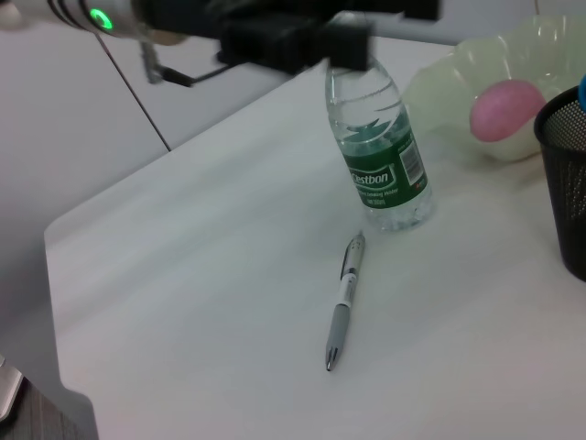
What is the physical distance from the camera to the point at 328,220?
53.0 centimetres

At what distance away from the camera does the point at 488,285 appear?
1.259 ft

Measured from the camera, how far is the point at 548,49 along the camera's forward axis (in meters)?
0.56

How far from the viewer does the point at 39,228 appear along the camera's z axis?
0.83 m

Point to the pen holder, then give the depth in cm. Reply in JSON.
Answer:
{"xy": [568, 183], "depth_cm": 31.3}

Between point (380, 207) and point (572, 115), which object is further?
point (380, 207)

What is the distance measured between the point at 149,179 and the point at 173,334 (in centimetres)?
37.8

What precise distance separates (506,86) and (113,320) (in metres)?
0.42

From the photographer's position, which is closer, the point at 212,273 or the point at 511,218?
the point at 511,218

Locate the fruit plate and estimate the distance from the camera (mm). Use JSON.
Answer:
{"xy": [476, 55], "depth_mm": 587}

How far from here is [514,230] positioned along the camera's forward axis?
41.8 cm

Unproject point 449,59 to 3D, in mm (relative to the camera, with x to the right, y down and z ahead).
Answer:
(159, -172, 591)

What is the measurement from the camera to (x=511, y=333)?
0.35 metres

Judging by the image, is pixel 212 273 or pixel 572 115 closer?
pixel 572 115

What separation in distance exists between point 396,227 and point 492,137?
10.8cm

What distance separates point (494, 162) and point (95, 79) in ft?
1.87

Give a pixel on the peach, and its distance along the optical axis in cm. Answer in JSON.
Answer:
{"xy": [505, 109], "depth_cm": 45.7}

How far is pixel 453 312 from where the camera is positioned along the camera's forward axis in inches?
14.86

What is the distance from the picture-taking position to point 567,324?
335mm

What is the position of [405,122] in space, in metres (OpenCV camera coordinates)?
(0.082, -0.077, 0.429)
